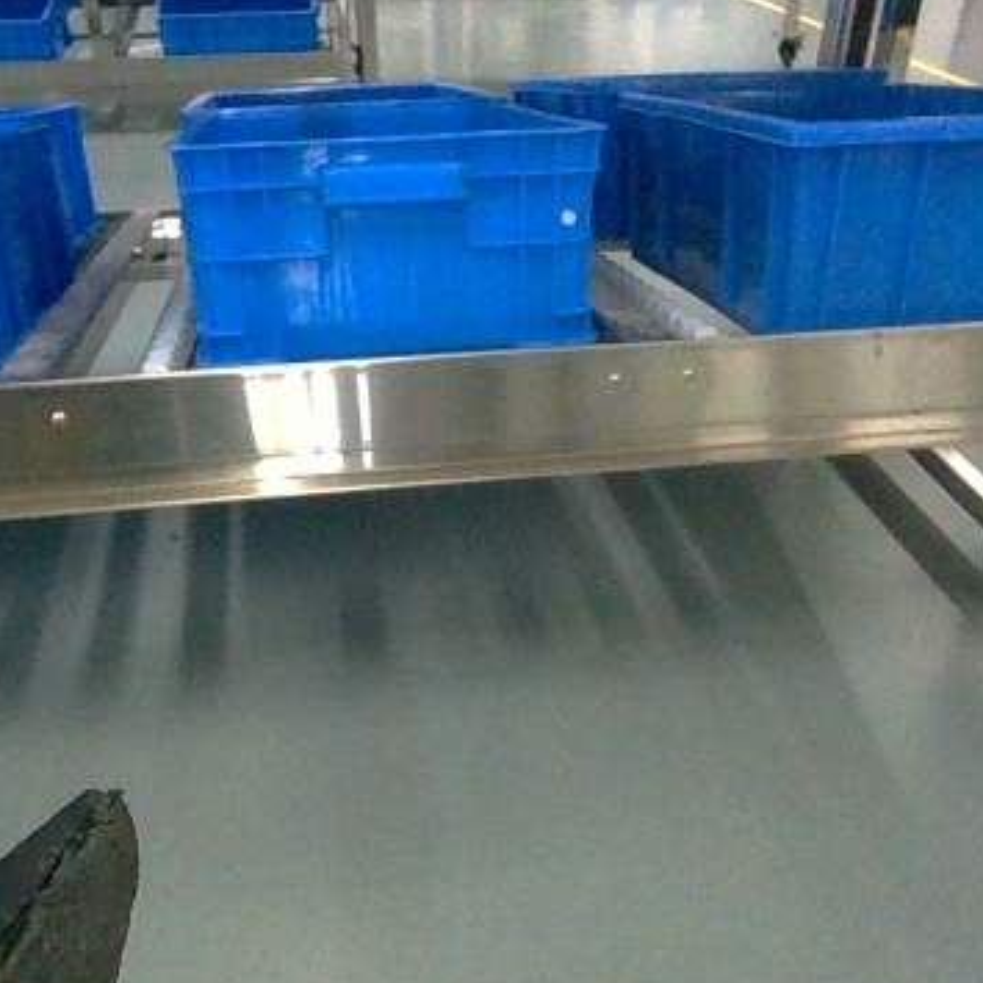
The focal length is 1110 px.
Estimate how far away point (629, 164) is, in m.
1.003
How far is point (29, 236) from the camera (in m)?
1.018
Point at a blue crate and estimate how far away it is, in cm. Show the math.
Location: (372, 228)
Edges: (186, 235), (589, 210)
Apparent size = sqrt((589 - 186)**2 + (235 - 210)**2) = 404 px
True size ~ 29.8 cm
Distance = focal length * true size / apparent size = 1110 * 29.8 / 404 = 81.9 cm
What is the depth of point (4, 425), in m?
0.791
